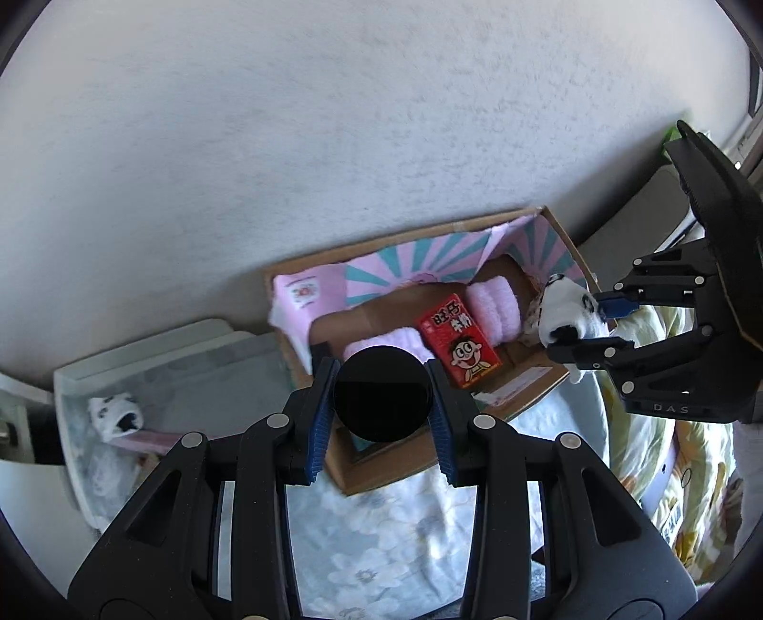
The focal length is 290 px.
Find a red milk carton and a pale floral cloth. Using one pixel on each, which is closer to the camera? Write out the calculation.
Red milk carton: at (461, 340), depth ~ 27.1 cm
Pale floral cloth: at (381, 534), depth ~ 22.7 cm
Compare the depths: 22.7 < 27.1
Closer: pale floral cloth
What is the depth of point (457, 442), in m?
0.074
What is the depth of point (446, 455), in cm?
7.6
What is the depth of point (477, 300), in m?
0.284
